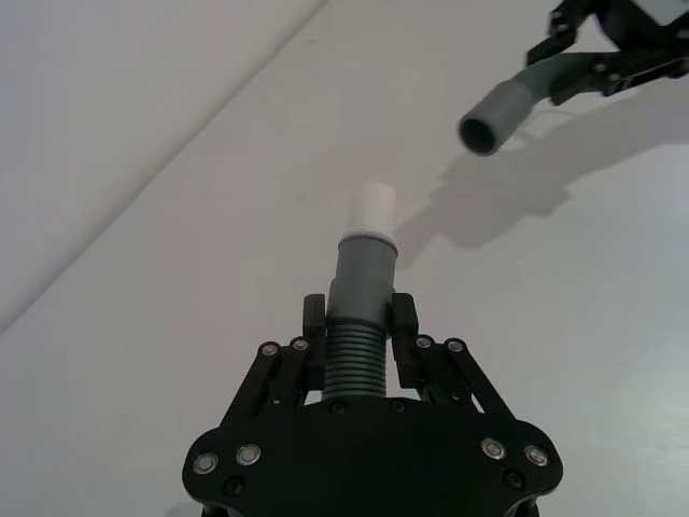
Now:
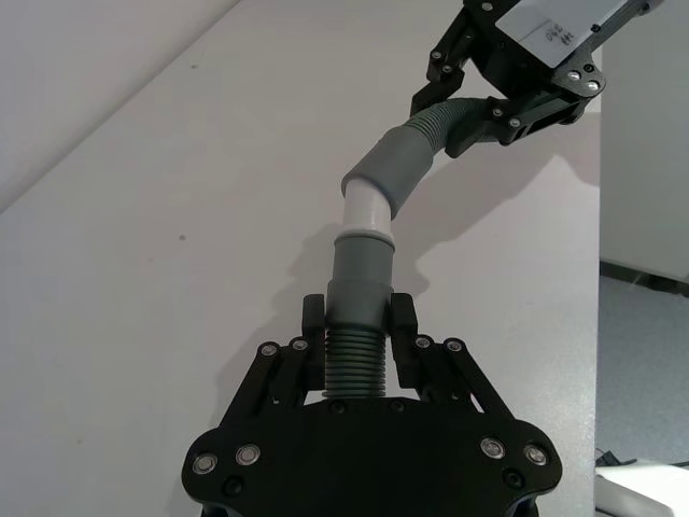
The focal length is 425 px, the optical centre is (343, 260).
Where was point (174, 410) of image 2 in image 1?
hidden
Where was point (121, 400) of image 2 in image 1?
[274, 325]
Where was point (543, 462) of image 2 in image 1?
on the gripper
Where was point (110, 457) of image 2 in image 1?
hidden
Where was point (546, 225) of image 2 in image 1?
out of view
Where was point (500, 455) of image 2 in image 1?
on the gripper
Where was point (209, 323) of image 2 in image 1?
hidden
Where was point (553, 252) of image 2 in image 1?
out of view
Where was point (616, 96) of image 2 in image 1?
out of view
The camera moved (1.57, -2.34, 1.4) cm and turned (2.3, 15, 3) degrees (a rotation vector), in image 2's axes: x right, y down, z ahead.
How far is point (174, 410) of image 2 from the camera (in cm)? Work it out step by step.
Match in image 1: hidden, so can't triangulate
Depth by eye ≈ 25.0 cm
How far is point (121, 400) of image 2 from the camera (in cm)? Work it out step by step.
Match in image 1: (274, 325)
Lens distortion: small
Without the rotation = (274, 325) rotated by (-2.3, -15, -3) degrees = (155, 356)
Disparity in y = 356 - 400 = -44 px
Pixels from centre = 356 - 260 = 96 px
Depth = (focal length × move down - pixels from centre × move ahead) / disparity = (425 × (-2.34) - 96 × 1.4) / (-44) = (-994.5 - 134.4) / (-44) = -1128.9 / (-44) = 25.7 cm
